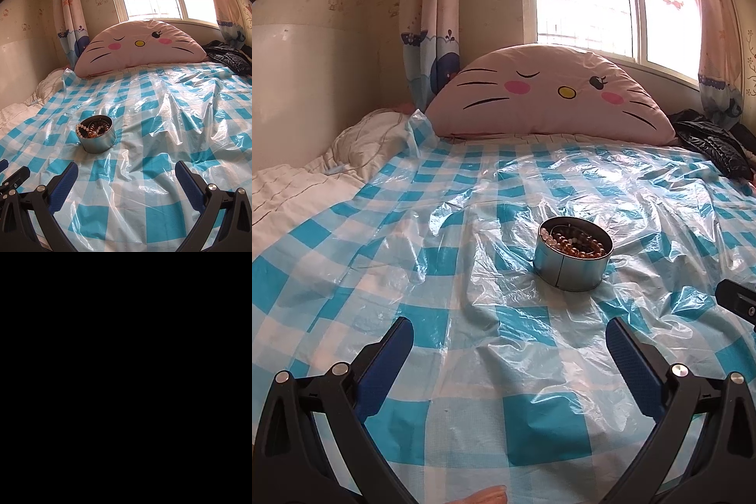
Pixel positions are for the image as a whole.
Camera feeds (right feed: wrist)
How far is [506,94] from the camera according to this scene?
77.5cm

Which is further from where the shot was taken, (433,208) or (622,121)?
(622,121)

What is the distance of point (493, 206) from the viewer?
0.415 meters

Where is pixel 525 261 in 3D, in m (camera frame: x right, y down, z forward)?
(0.028, 0.012, 0.313)

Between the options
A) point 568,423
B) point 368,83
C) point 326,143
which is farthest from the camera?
point 368,83

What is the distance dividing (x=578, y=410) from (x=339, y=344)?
0.203 m

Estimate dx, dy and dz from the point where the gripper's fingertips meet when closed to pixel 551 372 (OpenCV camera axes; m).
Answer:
(0.035, 0.061, 0.041)

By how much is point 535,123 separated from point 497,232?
696mm

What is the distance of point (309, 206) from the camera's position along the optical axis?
28.2cm

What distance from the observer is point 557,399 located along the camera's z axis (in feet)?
0.478

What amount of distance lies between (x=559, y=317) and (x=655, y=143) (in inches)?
37.96

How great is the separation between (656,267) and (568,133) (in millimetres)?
745

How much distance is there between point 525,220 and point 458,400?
288 millimetres

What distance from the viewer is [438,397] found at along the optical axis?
0.500ft

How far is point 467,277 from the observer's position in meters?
0.278

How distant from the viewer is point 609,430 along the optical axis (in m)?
0.117

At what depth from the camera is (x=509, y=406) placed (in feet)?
0.480

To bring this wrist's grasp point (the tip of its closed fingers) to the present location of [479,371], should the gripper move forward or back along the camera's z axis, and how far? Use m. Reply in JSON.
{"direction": "forward", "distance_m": 0.041}

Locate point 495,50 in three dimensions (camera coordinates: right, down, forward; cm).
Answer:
(-4.6, -94.9, 82.2)

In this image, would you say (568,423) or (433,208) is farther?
(433,208)

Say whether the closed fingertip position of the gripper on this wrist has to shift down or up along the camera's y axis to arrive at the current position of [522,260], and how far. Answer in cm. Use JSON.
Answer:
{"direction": "up", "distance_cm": 2.4}

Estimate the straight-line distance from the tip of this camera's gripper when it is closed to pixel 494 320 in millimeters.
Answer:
91

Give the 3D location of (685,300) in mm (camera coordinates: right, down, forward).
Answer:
(231, 62, 235)

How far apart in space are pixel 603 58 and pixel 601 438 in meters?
1.249

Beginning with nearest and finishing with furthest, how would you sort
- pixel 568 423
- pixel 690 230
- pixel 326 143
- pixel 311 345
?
pixel 568 423, pixel 311 345, pixel 690 230, pixel 326 143

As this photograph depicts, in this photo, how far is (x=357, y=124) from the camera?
2.173ft

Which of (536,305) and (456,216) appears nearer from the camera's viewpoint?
(536,305)
